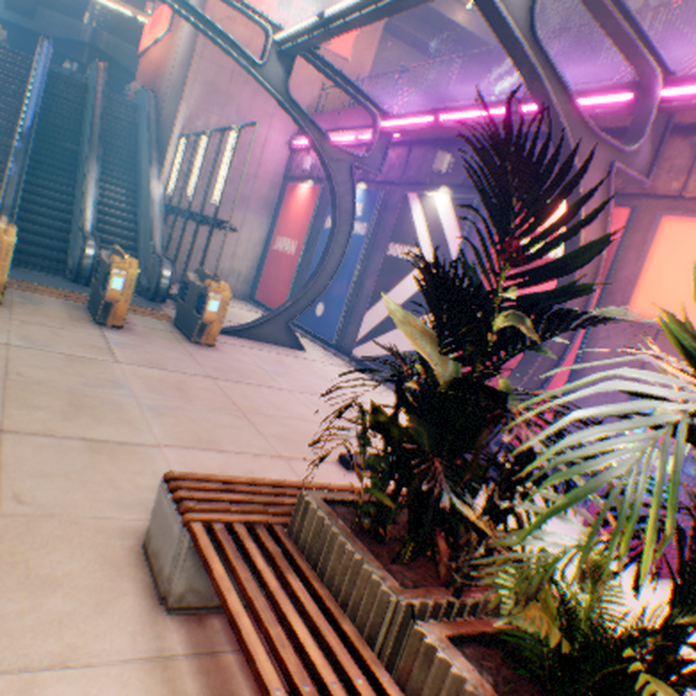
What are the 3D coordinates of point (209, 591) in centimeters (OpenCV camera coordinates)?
(-92, 158, 370)

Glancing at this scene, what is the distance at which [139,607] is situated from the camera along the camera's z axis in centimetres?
356

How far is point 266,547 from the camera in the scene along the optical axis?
359 centimetres

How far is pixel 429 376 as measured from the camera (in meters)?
3.44

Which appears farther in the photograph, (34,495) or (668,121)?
(668,121)

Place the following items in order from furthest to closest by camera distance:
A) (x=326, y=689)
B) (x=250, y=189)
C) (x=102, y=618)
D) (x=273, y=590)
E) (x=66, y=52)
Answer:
1. (x=66, y=52)
2. (x=250, y=189)
3. (x=102, y=618)
4. (x=273, y=590)
5. (x=326, y=689)

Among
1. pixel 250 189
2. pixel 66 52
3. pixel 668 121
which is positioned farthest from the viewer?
pixel 66 52

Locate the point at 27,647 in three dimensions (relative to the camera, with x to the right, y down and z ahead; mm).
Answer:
(-1722, 1595, 2983)

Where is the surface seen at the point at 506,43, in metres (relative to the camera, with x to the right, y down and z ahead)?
(1.85, -3.62, 6.79)

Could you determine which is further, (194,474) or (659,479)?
(194,474)

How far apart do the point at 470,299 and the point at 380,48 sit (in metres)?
24.8

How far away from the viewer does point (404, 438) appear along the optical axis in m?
3.11

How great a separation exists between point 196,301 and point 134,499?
24.2ft

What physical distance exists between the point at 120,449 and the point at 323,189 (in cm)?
1399

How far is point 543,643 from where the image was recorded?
2.61 m

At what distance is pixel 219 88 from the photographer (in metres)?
18.9

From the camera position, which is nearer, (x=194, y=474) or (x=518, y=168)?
(x=518, y=168)

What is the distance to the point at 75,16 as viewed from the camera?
149 ft

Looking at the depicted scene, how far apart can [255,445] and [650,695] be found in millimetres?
5121

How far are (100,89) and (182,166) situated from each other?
14.4 ft

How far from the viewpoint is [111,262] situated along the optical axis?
1037 centimetres

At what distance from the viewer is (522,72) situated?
7041mm

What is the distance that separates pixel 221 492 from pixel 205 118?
698 inches
